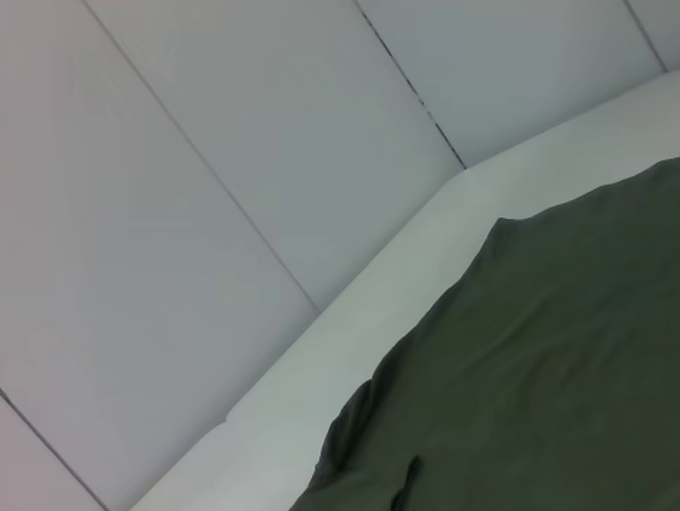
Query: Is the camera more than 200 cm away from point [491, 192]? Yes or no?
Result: No.
